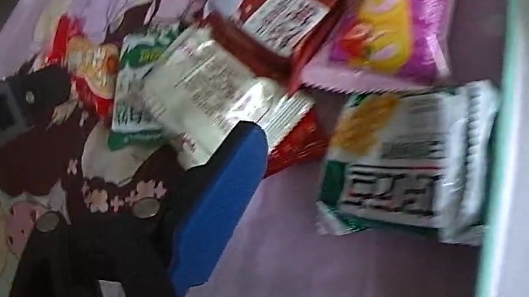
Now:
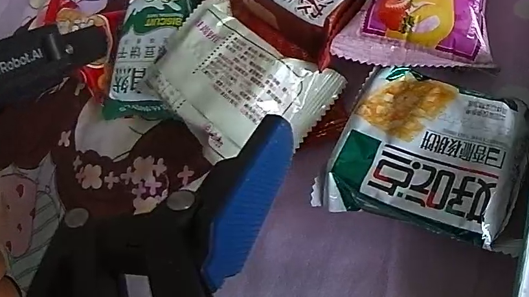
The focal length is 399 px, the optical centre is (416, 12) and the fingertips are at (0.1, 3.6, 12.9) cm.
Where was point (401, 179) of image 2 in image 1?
[368, 192]
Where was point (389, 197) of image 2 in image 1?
[360, 210]
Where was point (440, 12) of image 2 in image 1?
[398, 40]
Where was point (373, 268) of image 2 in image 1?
[354, 279]
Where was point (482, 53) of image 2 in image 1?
[441, 75]
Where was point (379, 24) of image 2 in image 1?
[343, 53]
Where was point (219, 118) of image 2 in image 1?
[195, 128]
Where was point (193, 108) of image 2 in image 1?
[173, 119]
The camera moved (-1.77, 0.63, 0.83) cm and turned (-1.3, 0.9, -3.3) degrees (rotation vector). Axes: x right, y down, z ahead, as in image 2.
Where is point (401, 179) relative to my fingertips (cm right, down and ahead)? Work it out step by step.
Same point in image 1: (368, 192)
Lens distortion: too large to triangulate
Estimated depth ≈ 12.2 cm
Right of the camera ≈ -0.5 cm
Down from the camera ≈ 5.5 cm
Offset = (right, down, depth) - fingertips = (-0.5, 5.5, 12.2) - (0.1, 3.6, 12.9) = (-0.6, 1.9, -0.7) cm
Between the fingers? maybe
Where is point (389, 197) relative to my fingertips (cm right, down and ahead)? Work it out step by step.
Same point in image 1: (360, 210)
Lens distortion: too large to triangulate
Estimated depth ≈ 12.0 cm
Right of the camera ≈ -0.9 cm
Down from the camera ≈ 6.0 cm
Offset = (right, down, depth) - fingertips = (-0.9, 6.0, 12.0) - (0.1, 3.6, 12.9) = (-1.0, 2.4, -0.9) cm
Between the fingers? no
